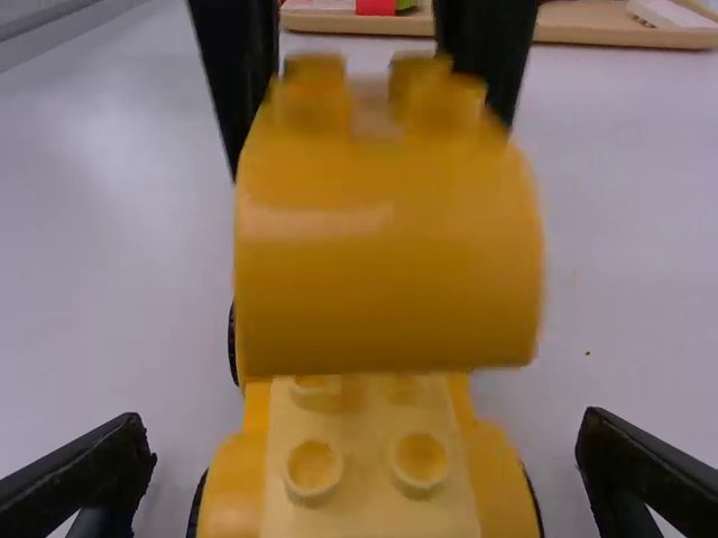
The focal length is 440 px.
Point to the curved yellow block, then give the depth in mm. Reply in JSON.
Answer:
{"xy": [381, 258], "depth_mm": 47}

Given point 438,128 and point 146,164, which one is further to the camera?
point 146,164

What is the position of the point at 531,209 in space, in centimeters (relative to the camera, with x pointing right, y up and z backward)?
(1.9, 0.7, -4.8)

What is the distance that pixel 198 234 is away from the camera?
176 millimetres

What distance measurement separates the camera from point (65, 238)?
174 millimetres

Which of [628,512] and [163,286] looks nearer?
[628,512]

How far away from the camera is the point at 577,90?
0.291m

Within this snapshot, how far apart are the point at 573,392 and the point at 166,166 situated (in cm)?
20.0

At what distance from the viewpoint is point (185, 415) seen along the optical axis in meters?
0.118

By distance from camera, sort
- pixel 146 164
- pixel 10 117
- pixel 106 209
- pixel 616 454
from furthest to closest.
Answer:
pixel 10 117 → pixel 146 164 → pixel 106 209 → pixel 616 454

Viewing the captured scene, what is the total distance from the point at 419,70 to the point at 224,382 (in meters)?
0.099

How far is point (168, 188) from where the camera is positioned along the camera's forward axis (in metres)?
0.201

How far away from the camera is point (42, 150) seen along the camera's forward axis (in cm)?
22.7

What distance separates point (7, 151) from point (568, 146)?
0.963 feet

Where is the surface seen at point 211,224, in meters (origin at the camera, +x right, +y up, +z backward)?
(-0.061, 0.020, -0.181)

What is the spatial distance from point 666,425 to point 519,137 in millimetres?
169

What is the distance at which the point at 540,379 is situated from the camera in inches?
5.00

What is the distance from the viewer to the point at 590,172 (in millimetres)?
213
